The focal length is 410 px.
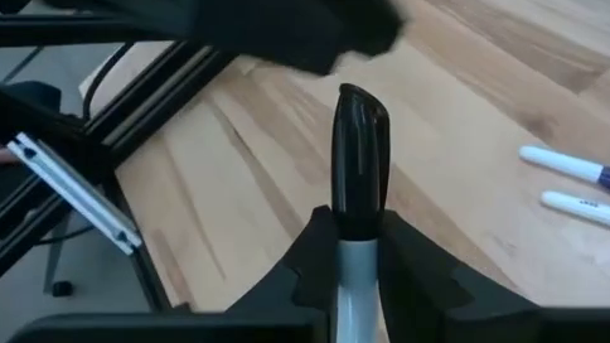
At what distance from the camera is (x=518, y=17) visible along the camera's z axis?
1.102 ft

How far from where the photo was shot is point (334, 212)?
10.4 centimetres

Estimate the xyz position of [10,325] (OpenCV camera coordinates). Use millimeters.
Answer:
(-1115, 584, 1598)

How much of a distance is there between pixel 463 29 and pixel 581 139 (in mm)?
137

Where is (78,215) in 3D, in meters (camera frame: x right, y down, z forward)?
(-0.241, 0.046, 0.443)

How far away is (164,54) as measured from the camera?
0.483 meters

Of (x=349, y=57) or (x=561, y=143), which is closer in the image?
(x=561, y=143)

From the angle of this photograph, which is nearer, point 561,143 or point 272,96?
point 561,143

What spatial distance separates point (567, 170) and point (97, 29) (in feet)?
1.297

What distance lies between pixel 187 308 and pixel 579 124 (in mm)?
347

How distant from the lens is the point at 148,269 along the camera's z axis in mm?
402

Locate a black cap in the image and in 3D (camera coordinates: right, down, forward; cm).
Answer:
(361,140), at (1.4, -0.8, 10.2)

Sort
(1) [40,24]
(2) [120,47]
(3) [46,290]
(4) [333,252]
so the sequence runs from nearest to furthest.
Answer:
(4) [333,252] < (1) [40,24] < (2) [120,47] < (3) [46,290]

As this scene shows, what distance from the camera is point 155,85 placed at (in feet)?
1.580

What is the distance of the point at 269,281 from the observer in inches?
2.72

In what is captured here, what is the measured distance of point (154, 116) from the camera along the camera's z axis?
463 millimetres

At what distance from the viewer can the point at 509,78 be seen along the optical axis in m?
0.320

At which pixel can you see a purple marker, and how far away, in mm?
(599, 174), 261 mm

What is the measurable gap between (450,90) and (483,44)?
0.163 feet
